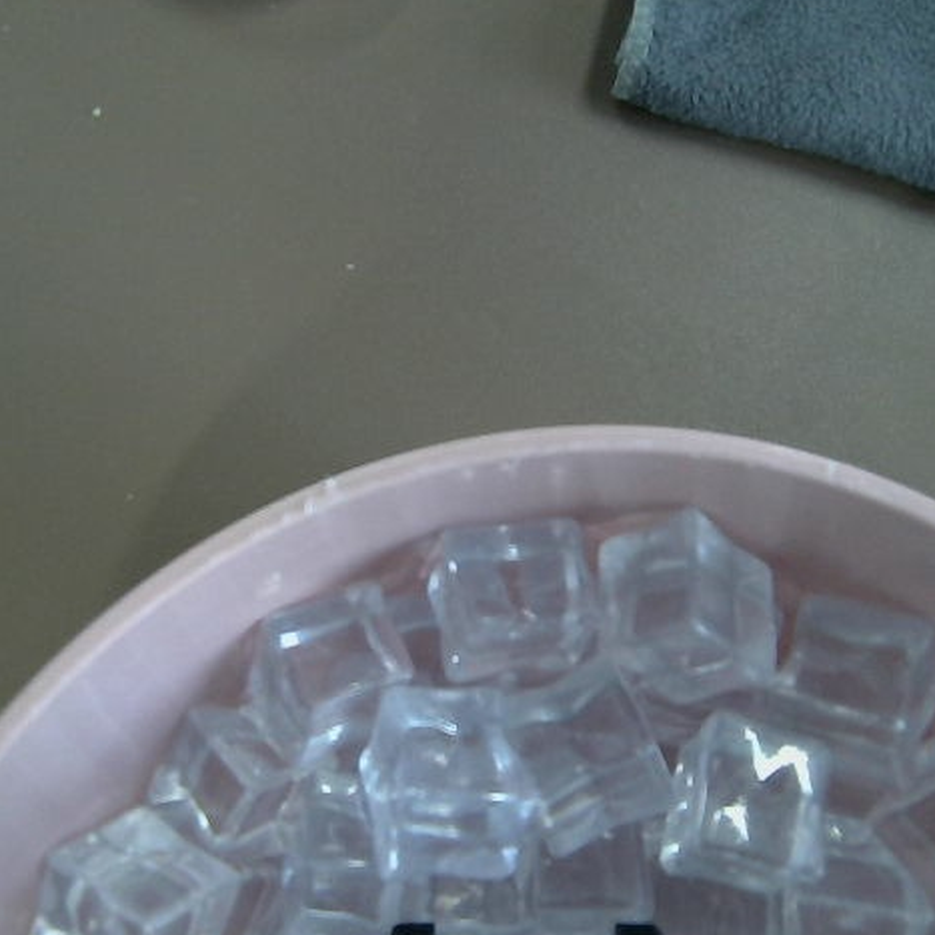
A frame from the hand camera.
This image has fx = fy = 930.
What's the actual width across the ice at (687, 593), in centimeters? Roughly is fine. Best guess: 3 centimeters.
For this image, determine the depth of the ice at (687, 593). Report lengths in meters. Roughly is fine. Approximately 0.15 meters.
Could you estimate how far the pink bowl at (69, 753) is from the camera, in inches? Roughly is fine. Approximately 5 inches.
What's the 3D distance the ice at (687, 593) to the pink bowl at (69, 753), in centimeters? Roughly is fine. I'd say 9 centimeters.
